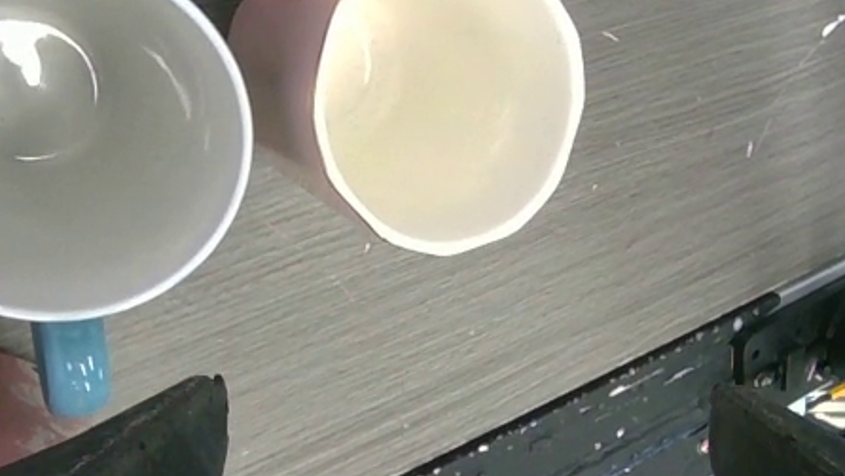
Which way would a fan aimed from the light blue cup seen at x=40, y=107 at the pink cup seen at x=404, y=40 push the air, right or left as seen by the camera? right
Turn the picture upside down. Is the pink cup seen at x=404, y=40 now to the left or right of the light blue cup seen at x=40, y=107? left
